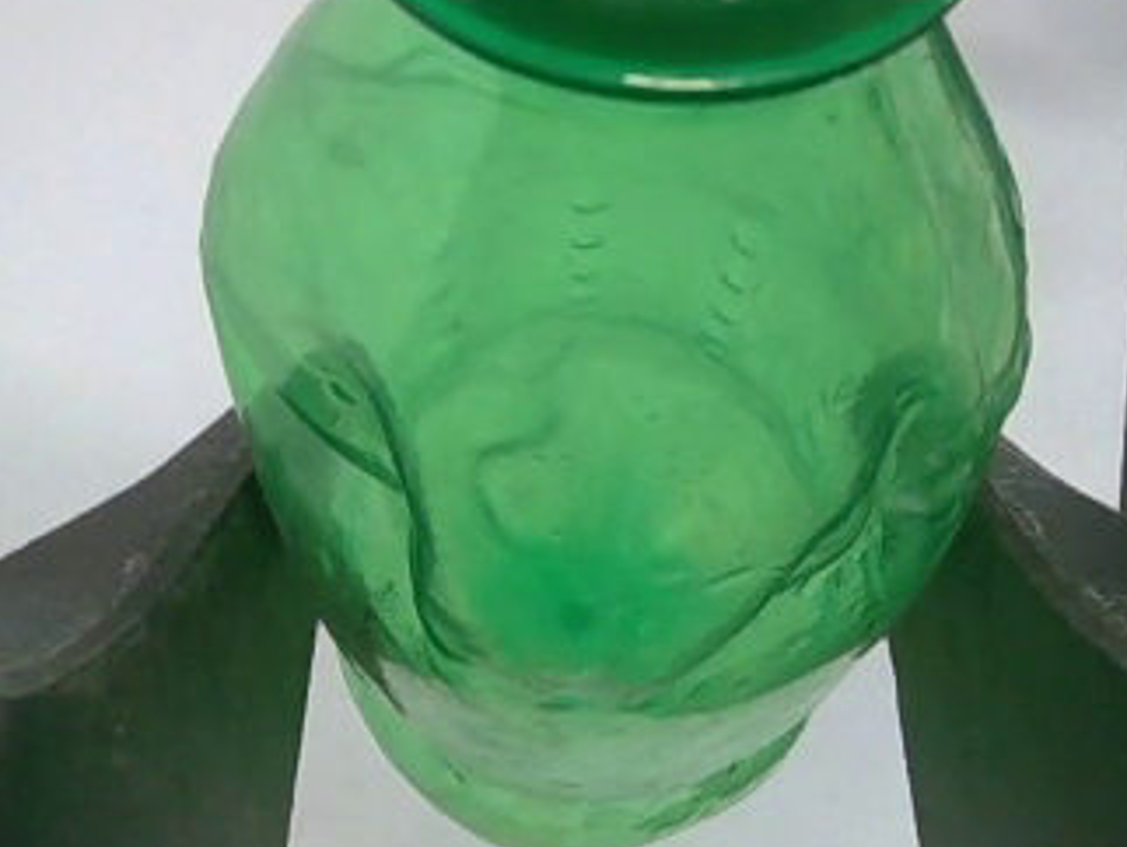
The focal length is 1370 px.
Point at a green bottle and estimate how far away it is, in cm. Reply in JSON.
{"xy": [610, 225], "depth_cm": 7.9}
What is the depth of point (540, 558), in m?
0.087
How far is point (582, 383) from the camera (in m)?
0.083
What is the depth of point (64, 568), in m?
0.092
